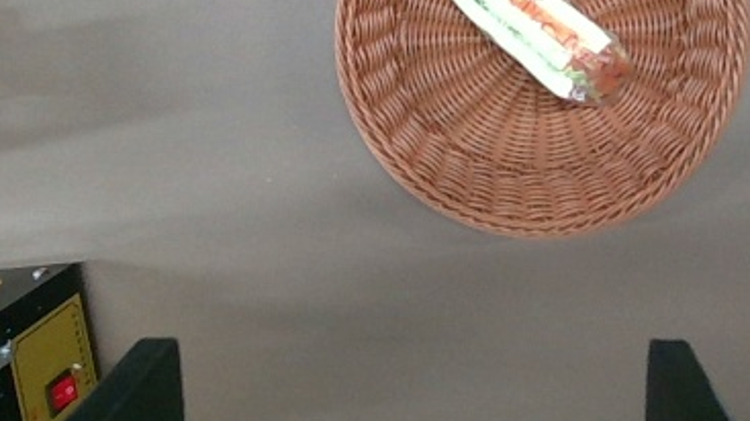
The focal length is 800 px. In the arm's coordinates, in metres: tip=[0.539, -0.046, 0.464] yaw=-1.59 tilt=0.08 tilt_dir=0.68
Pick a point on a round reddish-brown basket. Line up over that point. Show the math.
Round reddish-brown basket: pixel (415, 129)
Going straight down, the gripper lands at: (489, 102)
Gap right in the image ≈ -0.056 m
Gap up in the image ≈ -0.020 m
Image right, in the arm's axes = (cos(yaw), sin(yaw)) = (cos(-1.59), sin(-1.59)) = (-0.019, -1.000)
Image up, in the arm's axes = (-sin(yaw), cos(yaw)) = (1.000, -0.019)
Move = gap right * image right + gap up * image up = -0.056 * (-0.019, -1.000) + (-0.020) * (1.000, -0.019) = (-0.019, 0.056) m
Target = tip + move = (0.539, -0.046) + (-0.019, 0.056) = (0.520, 0.010) m
Length of the move = sqrt((-0.019)^2 + 0.056^2) = 0.059 m
Lined up before moving (within 0.02 m)? 0.059 >= 0.02, so no
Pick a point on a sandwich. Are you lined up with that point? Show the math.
Sandwich: pixel (534, 25)
Going straight down, the gripper lands at: (489, 102)
Gap right in the image ≈ 0.033 m
Gap up in the image ≈ 0.061 m
Image right, in the arm's axes = (cos(yaw), sin(yaw)) = (cos(-1.59), sin(-1.59)) = (-0.019, -1.000)
Image up, in the arm's axes = (-sin(yaw), cos(yaw)) = (1.000, -0.019)
Move = gap right * image right + gap up * image up = 0.033 * (-0.019, -1.000) + 0.061 * (1.000, -0.019) = (0.060, -0.034) m
Target = tip + move = (0.539, -0.046) + (0.060, -0.034) = (0.599, -0.080) m
Length of the move = sqrt(0.060^2 + (-0.034)^2) = 0.069 m
Lined up (within 0.02 m)? 0.069 >= 0.02, so no
